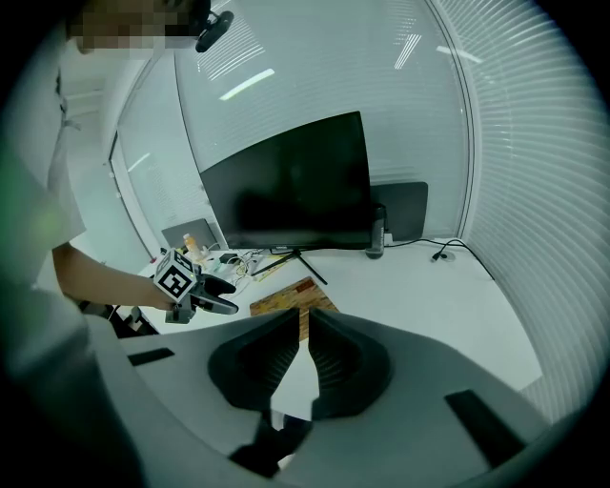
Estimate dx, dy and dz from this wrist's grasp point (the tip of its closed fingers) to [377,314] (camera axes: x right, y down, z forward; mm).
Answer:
(194, 136, 223)

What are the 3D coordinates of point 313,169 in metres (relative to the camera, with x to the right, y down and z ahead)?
(0.019, -0.191, 0.357)

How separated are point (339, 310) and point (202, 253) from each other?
940mm

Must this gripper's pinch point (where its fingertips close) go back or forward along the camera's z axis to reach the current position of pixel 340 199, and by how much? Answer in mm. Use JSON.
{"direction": "forward", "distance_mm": 269}

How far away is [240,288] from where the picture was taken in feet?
1.77

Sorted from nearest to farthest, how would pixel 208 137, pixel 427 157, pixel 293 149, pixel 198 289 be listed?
pixel 198 289
pixel 293 149
pixel 427 157
pixel 208 137

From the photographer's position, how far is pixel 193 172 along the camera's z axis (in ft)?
2.13

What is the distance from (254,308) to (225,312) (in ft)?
0.56

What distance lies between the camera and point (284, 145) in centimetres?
34.6

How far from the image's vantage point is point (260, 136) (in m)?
0.50

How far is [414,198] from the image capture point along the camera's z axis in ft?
1.44

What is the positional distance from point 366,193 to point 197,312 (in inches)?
28.38

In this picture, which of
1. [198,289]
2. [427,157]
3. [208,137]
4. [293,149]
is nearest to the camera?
[198,289]

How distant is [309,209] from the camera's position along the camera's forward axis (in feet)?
1.37

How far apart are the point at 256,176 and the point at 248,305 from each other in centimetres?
42.9

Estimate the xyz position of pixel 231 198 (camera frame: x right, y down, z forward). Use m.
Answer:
(-0.280, -0.161, 0.494)

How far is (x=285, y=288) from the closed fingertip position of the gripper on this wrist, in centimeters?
40.7

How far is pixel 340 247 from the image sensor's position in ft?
1.47

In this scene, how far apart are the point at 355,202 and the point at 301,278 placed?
12.51 inches

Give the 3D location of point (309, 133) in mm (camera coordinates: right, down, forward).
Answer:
(9, -271, 313)

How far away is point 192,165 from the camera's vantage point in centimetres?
62.6

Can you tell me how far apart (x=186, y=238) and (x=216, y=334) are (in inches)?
39.18

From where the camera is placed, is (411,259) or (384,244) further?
(384,244)

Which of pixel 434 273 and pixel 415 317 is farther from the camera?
pixel 434 273

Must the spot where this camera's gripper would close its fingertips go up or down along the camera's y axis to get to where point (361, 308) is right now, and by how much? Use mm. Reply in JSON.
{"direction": "down", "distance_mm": 129}

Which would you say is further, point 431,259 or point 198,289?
point 431,259

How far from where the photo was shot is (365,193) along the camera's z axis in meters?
0.34
